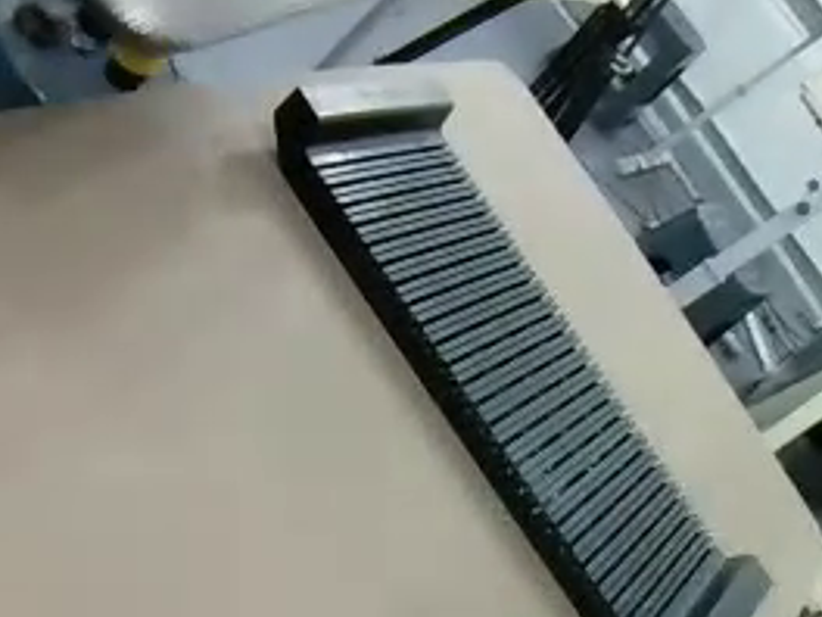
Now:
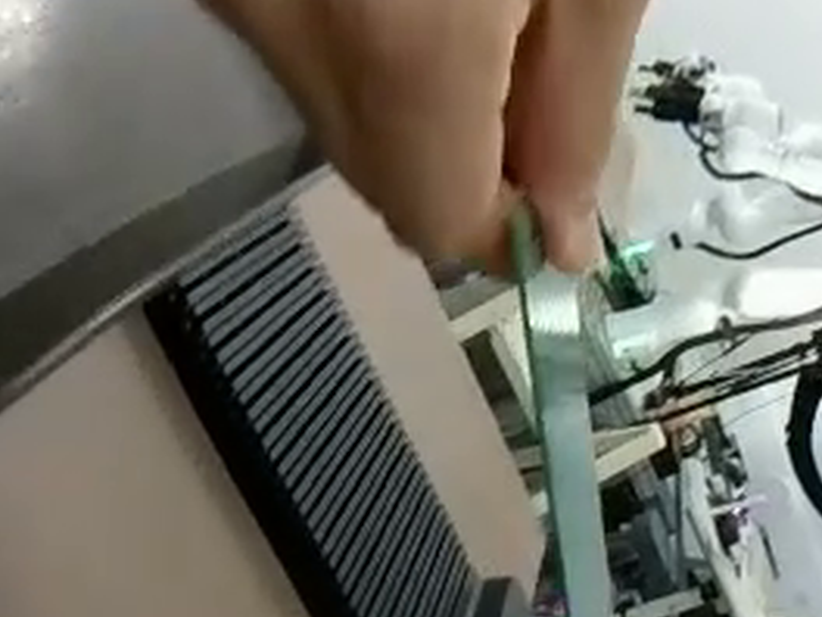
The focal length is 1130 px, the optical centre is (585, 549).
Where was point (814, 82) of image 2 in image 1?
out of view
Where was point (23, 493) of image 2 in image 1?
[287, 444]
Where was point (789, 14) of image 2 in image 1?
out of view
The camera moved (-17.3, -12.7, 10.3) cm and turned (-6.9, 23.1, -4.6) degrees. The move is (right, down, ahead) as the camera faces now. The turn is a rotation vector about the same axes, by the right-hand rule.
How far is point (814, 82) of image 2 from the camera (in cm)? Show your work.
Same point in image 1: out of view, so can't triangulate
Depth by eye ≈ 377.0 cm
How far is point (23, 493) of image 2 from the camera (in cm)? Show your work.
Same point in image 1: (287, 444)
Lens distortion: too large to triangulate
Depth by eye ≈ 38.1 cm
